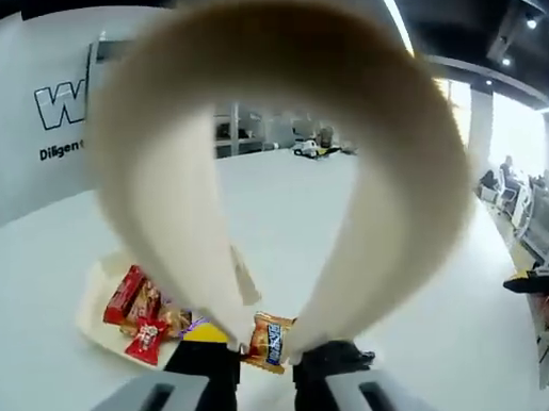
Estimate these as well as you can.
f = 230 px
### Would you say the white table at column 409, row 316 sits under 0.5 m away from the camera? Write 1 for yes and 0 for no.
1

### From where the camera is, is the spot at column 284, row 274 the more distant one compared to the tray at column 96, row 311? Write 1 for yes and 0 for no.
1

### Is the spot at column 445, row 270 located more distant from the camera compared to the spot at column 167, row 339? Write 1 for yes and 0 for no.
1

### how far the white table at column 409, row 316 from the tray at column 96, row 311
0.351 m.

